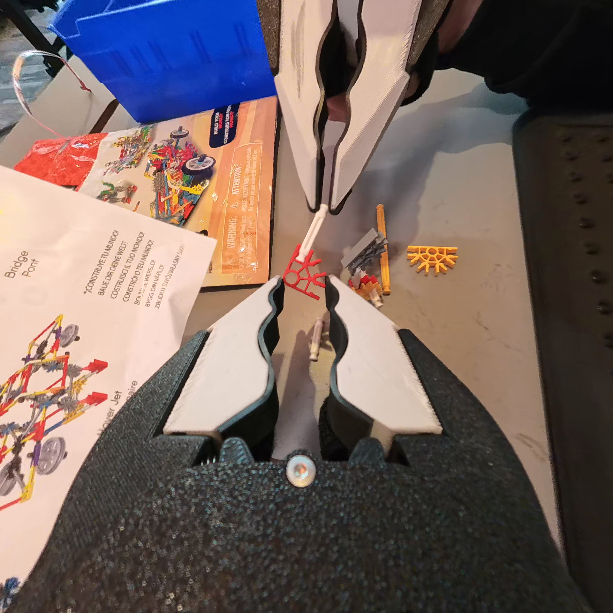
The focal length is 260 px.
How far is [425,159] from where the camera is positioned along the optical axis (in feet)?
0.820

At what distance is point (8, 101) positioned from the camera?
2.017 meters

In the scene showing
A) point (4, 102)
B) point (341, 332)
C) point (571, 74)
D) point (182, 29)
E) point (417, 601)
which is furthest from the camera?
point (4, 102)

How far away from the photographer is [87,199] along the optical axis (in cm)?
10.0

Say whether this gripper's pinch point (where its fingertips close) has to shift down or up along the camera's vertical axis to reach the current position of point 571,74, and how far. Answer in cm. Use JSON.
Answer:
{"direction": "up", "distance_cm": 15.7}

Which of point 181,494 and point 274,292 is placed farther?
point 274,292

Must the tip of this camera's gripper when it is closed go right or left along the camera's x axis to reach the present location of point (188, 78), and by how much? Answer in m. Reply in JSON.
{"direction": "left", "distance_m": 0.134}

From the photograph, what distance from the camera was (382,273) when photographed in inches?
8.17

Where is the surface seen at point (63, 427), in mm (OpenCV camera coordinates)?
(-78, 39, 82)

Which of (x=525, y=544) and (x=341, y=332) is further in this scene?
(x=341, y=332)

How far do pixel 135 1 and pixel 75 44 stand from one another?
178 mm

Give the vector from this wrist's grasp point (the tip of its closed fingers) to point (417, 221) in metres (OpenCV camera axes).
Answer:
(0.098, -0.059, 0.074)

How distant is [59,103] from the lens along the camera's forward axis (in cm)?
40.5

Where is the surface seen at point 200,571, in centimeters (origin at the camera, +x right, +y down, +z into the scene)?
(-1.6, 4.1, 3.9)

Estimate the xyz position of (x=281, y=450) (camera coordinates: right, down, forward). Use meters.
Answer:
(-0.017, 0.099, 0.177)

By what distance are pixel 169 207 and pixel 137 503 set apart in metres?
0.288

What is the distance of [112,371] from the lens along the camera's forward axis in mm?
91

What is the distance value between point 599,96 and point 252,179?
0.964 ft

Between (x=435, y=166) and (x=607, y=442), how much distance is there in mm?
235

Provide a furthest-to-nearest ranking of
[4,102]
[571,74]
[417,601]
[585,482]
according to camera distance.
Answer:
1. [4,102]
2. [571,74]
3. [585,482]
4. [417,601]

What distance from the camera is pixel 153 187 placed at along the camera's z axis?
0.935 ft

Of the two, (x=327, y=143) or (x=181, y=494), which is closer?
(x=181, y=494)

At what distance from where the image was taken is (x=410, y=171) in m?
0.247

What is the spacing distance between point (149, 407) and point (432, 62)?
19.6 cm

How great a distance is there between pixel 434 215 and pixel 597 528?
21.7 cm

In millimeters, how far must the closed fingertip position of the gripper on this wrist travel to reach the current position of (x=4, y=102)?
3415

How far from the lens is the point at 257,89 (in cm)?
30.5
